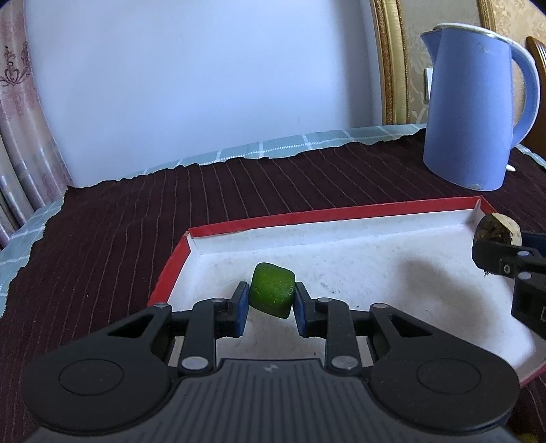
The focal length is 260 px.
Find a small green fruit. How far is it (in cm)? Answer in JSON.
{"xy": [272, 290], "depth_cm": 13.9}
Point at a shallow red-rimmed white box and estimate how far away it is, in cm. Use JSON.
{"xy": [235, 227], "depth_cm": 24.0}
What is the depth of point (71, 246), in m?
0.33
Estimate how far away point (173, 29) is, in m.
0.55
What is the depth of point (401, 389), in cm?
4.6
